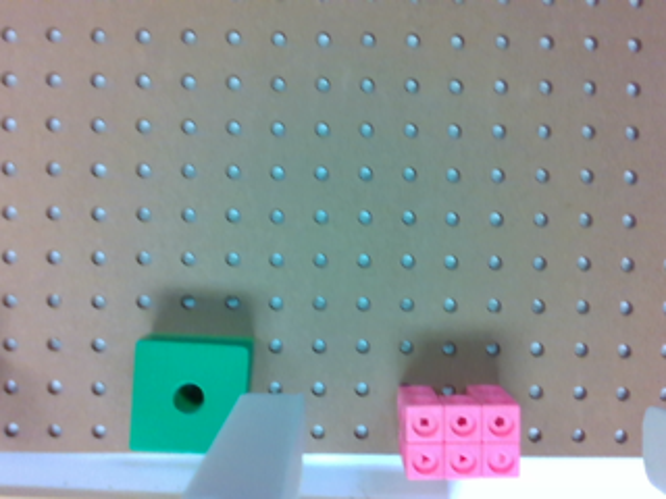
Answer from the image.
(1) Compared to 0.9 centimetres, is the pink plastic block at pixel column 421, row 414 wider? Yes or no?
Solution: Yes.
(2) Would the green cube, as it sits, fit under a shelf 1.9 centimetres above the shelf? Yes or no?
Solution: No.
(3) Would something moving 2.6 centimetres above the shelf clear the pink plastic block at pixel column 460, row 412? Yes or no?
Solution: No.
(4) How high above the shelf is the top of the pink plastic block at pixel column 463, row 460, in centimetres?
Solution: 4.0 centimetres.
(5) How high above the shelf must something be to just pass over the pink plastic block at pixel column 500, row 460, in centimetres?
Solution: 4.0 centimetres.
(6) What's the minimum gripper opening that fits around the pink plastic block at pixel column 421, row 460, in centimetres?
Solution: 2.0 centimetres.
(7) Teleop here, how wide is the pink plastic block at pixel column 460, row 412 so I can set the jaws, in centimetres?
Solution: 1.8 centimetres.
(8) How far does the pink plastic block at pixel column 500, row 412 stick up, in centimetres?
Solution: 4.0 centimetres.
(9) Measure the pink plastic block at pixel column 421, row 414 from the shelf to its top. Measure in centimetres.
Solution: 4.0 centimetres.
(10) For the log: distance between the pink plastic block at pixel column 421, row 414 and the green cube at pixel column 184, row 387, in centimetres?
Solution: 13.2 centimetres.
